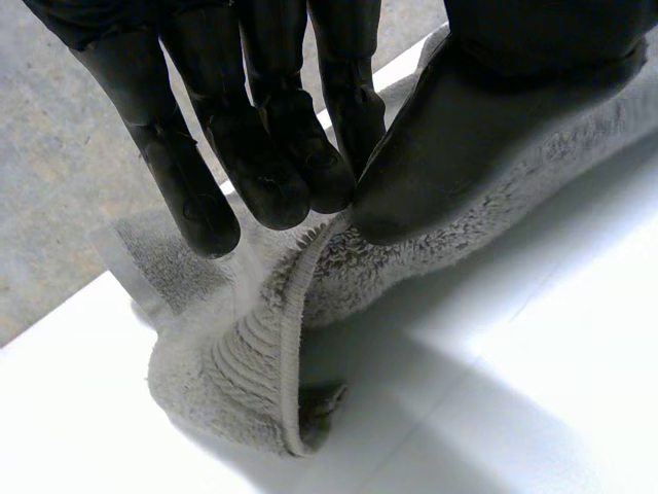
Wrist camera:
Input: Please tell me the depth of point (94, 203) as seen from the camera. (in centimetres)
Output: 54.8 cm.
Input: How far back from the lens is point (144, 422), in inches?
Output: 12.5 in.
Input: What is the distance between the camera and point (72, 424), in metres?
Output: 0.350 m.
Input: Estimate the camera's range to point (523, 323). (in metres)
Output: 0.252 m.
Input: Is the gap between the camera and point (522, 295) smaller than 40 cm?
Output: Yes.
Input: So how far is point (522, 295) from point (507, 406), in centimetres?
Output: 7.8 cm.
